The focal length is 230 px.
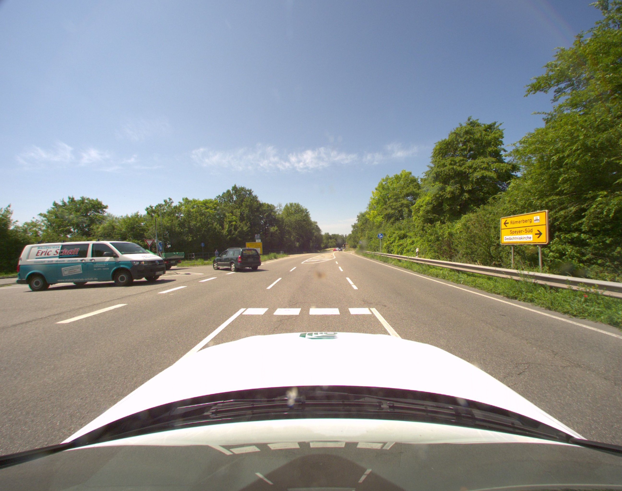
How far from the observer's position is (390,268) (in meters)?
15.2

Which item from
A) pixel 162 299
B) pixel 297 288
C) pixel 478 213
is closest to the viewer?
pixel 162 299

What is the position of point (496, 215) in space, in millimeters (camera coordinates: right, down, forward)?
(9543, -1500, 12230)

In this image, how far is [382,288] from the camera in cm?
807

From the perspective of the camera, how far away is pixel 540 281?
5947mm

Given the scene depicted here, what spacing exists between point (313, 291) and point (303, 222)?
61831mm

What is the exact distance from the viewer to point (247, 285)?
9.09m

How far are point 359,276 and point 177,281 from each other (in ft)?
27.7

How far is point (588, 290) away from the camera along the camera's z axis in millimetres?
4728

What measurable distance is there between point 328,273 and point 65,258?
452 inches

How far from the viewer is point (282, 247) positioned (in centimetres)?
6276

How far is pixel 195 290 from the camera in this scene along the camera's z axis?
8.28 metres

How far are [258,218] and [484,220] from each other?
160 ft

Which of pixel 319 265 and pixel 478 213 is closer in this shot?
pixel 478 213

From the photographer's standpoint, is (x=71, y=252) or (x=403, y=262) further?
(x=403, y=262)

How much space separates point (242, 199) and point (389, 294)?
4791 centimetres

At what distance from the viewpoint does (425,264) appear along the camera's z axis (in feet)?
39.6

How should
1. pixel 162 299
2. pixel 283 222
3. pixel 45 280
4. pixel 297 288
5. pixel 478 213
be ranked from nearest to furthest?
pixel 162 299 → pixel 297 288 → pixel 45 280 → pixel 478 213 → pixel 283 222

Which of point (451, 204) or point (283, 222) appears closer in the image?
point (451, 204)

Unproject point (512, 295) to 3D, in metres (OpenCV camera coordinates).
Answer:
(5.38, 1.37, 6.34)

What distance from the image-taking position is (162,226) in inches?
1321

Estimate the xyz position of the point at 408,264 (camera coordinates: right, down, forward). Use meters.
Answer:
(5.93, 1.24, 14.76)

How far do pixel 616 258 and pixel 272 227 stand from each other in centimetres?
5573
